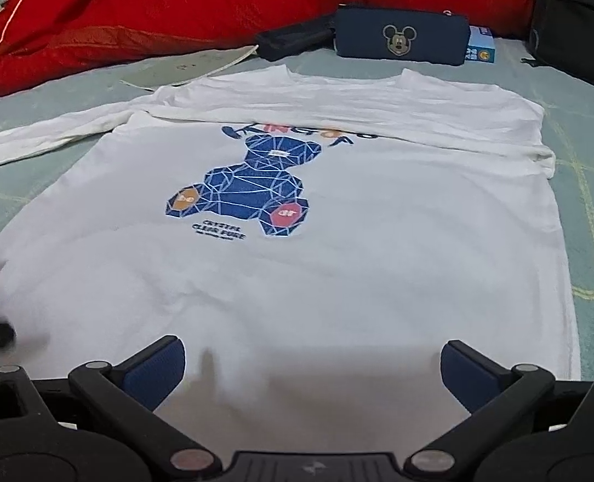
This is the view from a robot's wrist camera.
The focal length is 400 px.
- How far back from the lens is pixel (573, 138) (inches)? Answer in JSON.
- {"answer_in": 13.1}
- What's the camera depth reading for pixel (370, 109) (inches)? Answer in JSON.
- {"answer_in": 14.7}
- What's the distance to pixel (416, 402) from the camera position (inches)? Answer in JSON.
- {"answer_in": 6.4}
- How far is pixel (330, 406) from me, looking through this camera (inches)? Answer in JSON.
- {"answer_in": 6.5}
- Pixel (527, 334) nearer to the lens than pixel (431, 161)? Answer in JSON.
- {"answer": true}
- Find the real distance, not the image one, between pixel (125, 76) and pixel (527, 334). [inches] Answer in JSON.
- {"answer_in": 27.3}
- If I'm looking through this camera, how far away is pixel (125, 76) (inches)? Answer in JSON.
- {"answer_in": 24.7}
